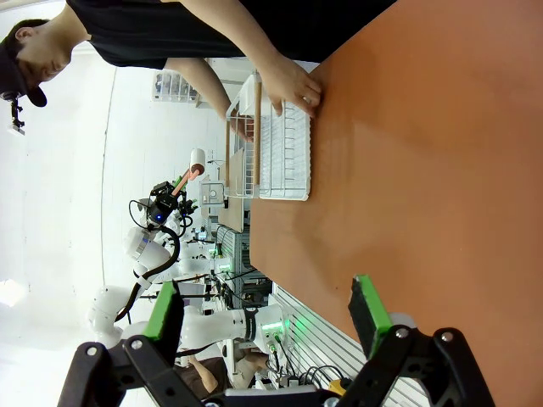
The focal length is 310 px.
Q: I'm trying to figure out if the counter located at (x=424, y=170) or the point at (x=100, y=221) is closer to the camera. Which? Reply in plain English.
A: Looks like the counter located at (x=424, y=170).
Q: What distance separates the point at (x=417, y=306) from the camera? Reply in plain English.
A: The depth is 40 cm.
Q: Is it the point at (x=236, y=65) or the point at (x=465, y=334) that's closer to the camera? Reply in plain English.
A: The point at (x=465, y=334) is nearer.
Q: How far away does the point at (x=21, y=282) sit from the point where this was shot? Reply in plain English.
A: The depth is 256 cm.
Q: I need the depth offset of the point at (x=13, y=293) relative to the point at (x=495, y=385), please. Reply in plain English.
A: 227 cm, approximately.
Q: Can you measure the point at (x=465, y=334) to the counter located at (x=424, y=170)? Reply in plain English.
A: Roughly 24 cm in a straight line.
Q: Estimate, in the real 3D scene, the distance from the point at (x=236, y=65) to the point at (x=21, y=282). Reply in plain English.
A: It comes to 340 cm.
